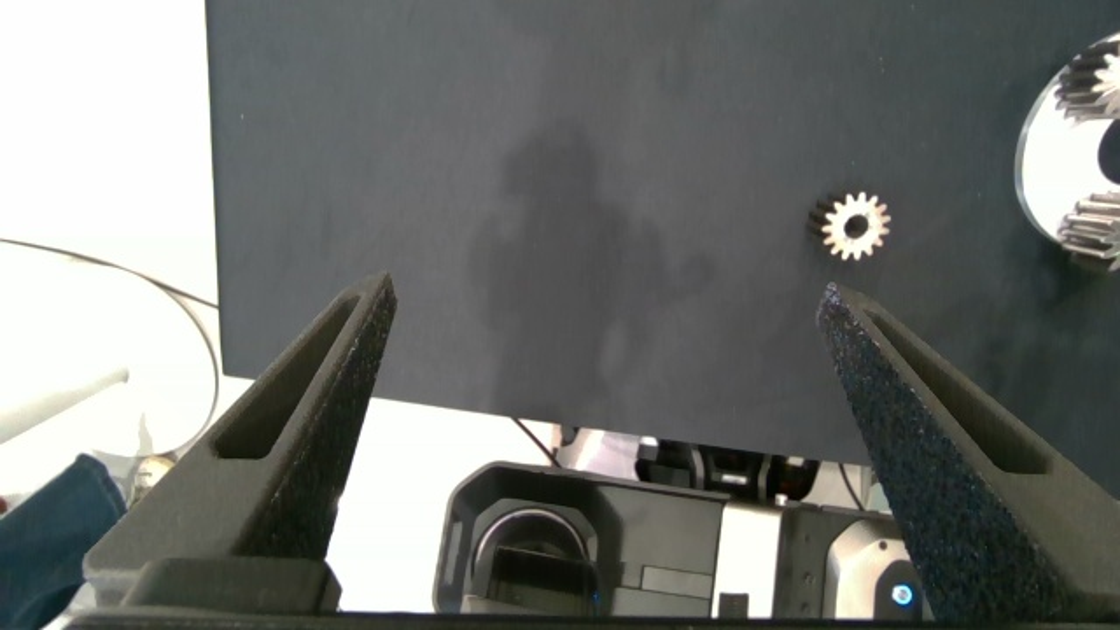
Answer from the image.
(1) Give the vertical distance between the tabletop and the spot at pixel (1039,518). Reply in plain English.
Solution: It's 318 millimeters up.
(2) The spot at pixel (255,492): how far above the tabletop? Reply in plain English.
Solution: It's 318 millimeters up.
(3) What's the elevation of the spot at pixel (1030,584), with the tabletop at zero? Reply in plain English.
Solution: Its height is 322 millimeters.
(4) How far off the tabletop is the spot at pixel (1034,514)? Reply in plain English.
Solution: It's 317 millimeters up.
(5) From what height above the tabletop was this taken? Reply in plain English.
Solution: It's 378 millimeters up.
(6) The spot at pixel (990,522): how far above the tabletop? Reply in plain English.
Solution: Its height is 315 millimeters.
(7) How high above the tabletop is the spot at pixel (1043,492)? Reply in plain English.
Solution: It's 314 millimeters up.
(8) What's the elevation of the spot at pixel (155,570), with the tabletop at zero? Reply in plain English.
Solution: Its height is 329 millimeters.
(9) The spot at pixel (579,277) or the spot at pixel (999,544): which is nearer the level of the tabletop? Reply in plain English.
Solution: It's the spot at pixel (579,277).
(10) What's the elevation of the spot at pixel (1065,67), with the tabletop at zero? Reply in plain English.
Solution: Its height is 0 millimeters.
